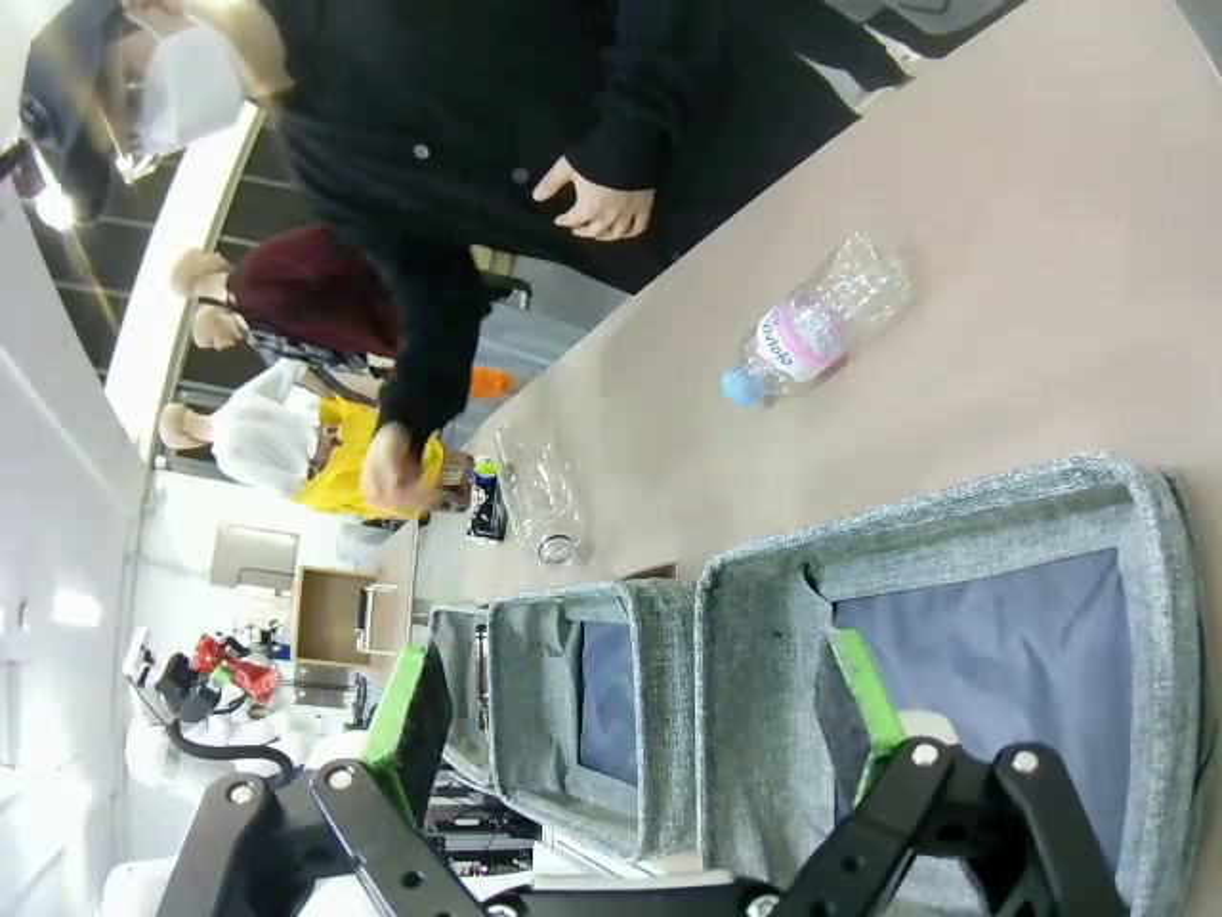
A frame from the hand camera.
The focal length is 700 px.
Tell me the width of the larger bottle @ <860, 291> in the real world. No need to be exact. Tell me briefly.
Maybe 5 centimeters.
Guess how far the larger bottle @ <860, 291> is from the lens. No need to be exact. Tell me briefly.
42 centimeters from the camera.
